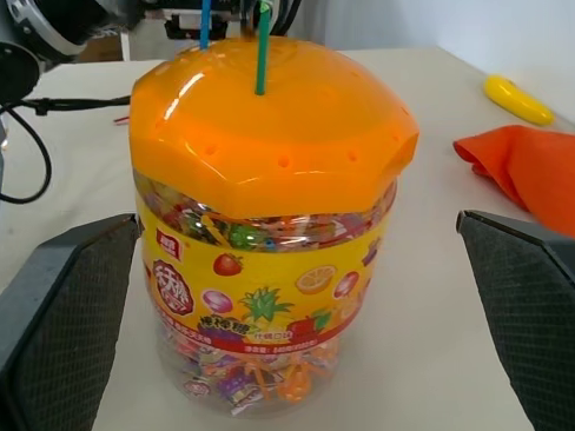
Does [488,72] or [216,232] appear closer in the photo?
[216,232]

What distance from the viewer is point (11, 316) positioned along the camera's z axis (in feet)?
0.200

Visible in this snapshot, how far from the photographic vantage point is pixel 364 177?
0.622ft

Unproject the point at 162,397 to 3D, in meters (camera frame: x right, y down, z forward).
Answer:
(-0.082, 0.119, 0.306)

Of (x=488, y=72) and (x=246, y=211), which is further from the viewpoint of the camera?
(x=488, y=72)

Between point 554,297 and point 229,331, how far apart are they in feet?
0.612

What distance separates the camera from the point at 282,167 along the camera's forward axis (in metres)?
0.178

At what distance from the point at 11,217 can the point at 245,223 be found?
31.1 cm

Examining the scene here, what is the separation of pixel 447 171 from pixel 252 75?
0.415 m

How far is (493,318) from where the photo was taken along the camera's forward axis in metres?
0.091

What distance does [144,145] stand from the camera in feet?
0.627

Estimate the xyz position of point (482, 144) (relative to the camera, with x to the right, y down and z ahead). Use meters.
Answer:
(0.221, -0.082, 0.525)

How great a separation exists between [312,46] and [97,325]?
0.194 metres

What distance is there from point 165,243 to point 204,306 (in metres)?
0.038

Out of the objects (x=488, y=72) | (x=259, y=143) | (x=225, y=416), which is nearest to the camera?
(x=259, y=143)

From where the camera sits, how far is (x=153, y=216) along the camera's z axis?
21.3 cm

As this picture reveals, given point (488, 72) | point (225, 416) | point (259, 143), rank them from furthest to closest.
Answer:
1. point (488, 72)
2. point (225, 416)
3. point (259, 143)

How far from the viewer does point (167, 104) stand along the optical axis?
192 millimetres

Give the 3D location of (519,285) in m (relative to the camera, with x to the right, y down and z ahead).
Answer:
(0.040, 0.012, 0.081)

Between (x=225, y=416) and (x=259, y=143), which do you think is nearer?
(x=259, y=143)

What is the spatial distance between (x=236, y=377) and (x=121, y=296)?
0.634 ft

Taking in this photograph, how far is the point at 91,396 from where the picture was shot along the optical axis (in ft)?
0.247

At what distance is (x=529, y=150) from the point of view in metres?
0.496
